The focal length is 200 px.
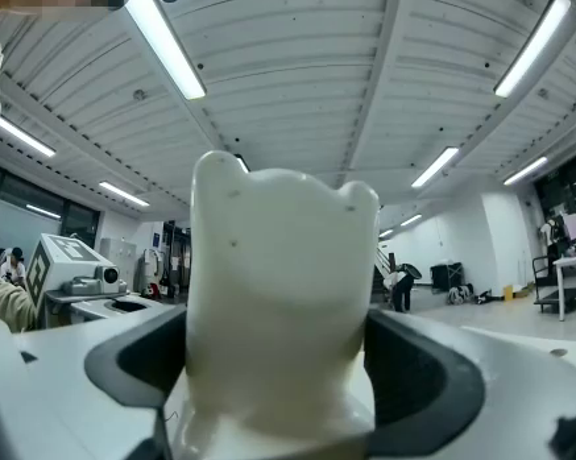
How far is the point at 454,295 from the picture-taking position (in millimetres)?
3888

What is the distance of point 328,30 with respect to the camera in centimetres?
117.3

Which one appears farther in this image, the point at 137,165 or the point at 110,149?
the point at 137,165

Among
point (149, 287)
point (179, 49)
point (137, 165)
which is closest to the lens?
point (179, 49)

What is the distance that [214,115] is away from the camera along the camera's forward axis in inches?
79.05

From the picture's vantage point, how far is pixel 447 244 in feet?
15.139

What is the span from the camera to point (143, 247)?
4.756 metres

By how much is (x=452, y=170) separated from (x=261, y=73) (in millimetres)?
3581

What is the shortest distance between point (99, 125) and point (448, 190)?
690.1cm

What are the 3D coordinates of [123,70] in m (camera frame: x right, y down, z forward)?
(-1.570, -1.504, 1.201)

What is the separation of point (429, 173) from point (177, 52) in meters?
3.501

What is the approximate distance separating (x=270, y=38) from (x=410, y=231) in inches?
234.23

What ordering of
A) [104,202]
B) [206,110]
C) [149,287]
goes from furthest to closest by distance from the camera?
1. [149,287]
2. [104,202]
3. [206,110]

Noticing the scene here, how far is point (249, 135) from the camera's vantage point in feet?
7.940

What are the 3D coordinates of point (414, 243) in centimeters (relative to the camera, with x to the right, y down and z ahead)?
(367.4, 42.9, 534.4)

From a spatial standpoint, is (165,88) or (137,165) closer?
(165,88)

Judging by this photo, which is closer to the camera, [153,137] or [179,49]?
[179,49]

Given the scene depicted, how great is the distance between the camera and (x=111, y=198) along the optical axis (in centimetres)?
368.1

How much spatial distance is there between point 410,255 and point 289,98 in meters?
5.455

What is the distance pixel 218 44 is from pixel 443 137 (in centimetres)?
325.3

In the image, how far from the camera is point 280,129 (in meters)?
2.367

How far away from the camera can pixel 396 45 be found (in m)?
1.133

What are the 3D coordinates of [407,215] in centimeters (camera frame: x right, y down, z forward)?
(342.2, -36.7, 526.6)
